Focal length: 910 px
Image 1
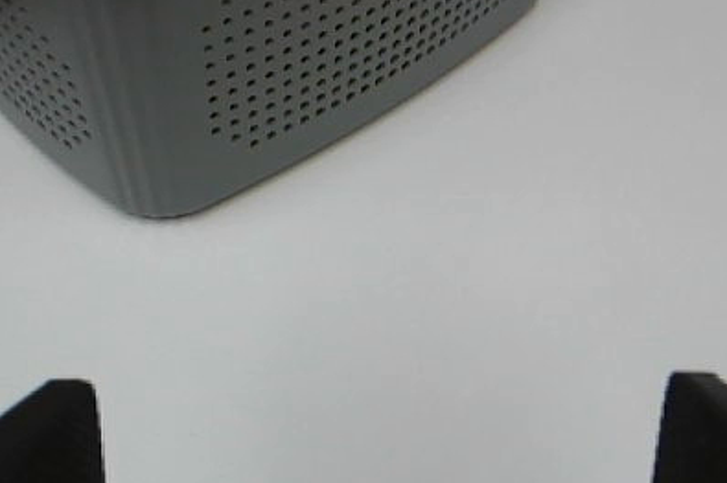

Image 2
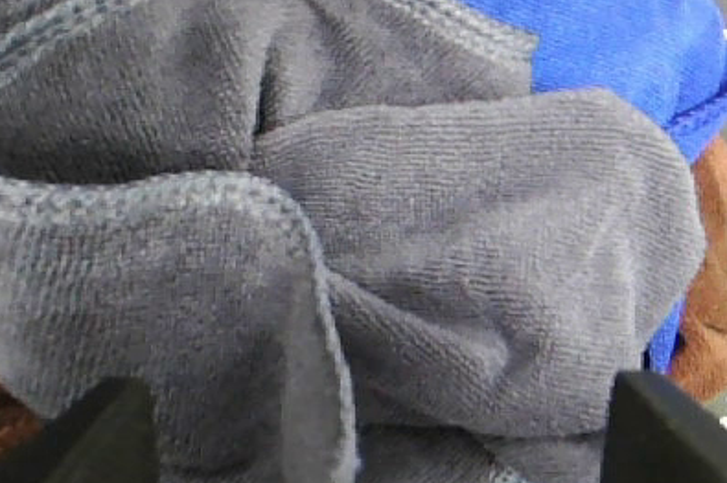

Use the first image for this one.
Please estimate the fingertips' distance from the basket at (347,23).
About 34.4 centimetres from the basket at (347,23).
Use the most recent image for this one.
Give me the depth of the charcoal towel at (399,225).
19.3 centimetres from the camera.
